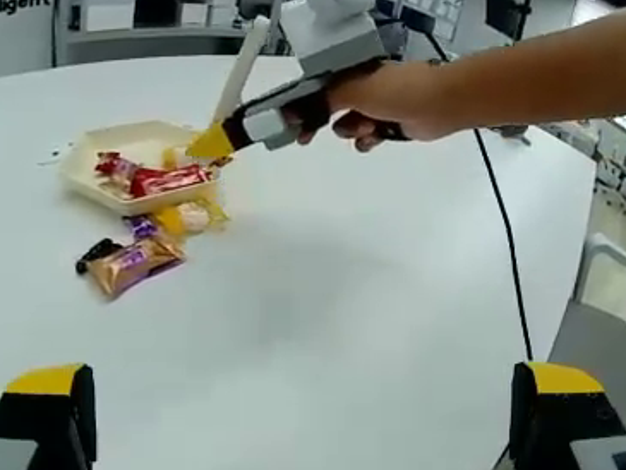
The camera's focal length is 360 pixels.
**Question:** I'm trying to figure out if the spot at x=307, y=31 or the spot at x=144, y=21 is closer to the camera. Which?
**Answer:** the spot at x=307, y=31

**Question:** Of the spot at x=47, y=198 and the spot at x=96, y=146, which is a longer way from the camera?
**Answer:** The spot at x=96, y=146 is further.

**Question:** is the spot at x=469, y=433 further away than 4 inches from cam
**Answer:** yes

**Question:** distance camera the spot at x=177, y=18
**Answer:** Its depth is about 81.6 inches.

